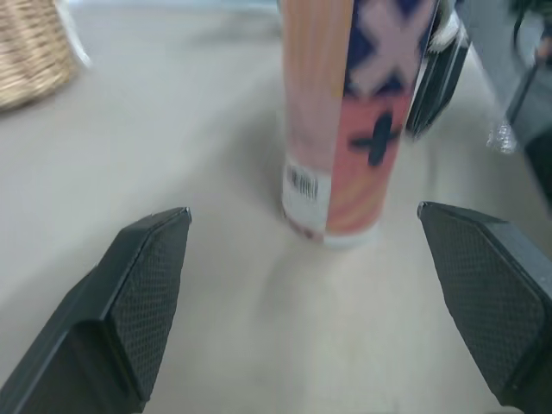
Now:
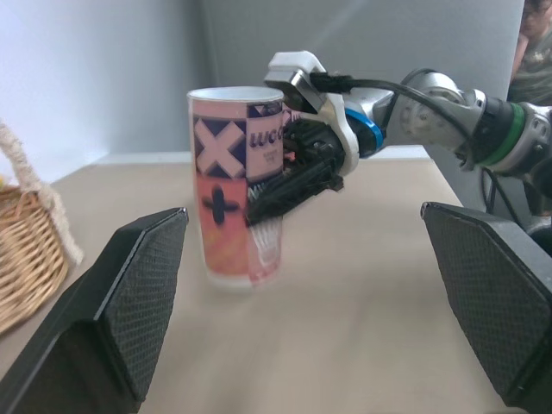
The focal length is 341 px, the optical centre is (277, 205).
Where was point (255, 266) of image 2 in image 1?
moved
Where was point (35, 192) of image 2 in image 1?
out of view
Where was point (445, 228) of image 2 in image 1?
on the gripper
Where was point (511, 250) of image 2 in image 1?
on the gripper
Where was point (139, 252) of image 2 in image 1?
on the gripper
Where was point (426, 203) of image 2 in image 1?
on the gripper
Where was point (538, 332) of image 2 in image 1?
on the gripper
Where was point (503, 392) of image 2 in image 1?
on the gripper
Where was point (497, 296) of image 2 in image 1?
on the gripper
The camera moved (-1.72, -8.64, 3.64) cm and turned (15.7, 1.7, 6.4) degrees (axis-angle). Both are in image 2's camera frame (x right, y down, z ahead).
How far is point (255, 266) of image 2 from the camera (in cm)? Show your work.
Same point in image 1: it moved, so can't triangulate
Estimated depth ≈ 27.5 cm
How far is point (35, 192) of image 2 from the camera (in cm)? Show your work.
Same point in image 1: out of view, so can't triangulate
Estimated depth ≈ 32.3 cm
